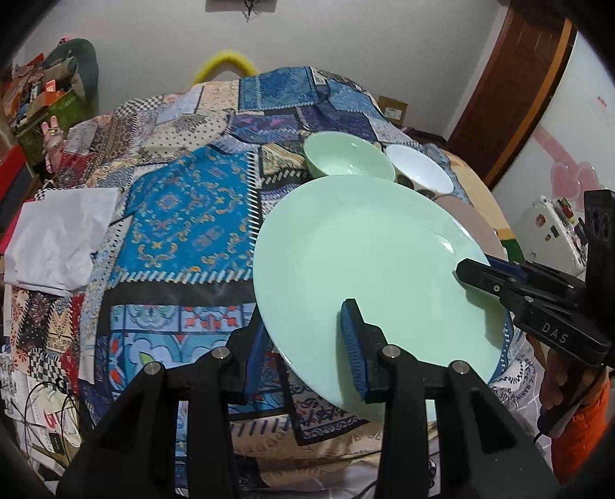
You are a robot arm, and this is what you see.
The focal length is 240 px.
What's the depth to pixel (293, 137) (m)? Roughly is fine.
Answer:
~0.44 m.
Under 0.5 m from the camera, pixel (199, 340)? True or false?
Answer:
True.
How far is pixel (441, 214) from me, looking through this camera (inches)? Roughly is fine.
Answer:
~7 in.
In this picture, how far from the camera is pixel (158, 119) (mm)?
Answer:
~522 mm.
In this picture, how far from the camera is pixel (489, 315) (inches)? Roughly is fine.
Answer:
~5 in.
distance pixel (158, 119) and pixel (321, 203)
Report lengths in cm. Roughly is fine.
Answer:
~68 cm.
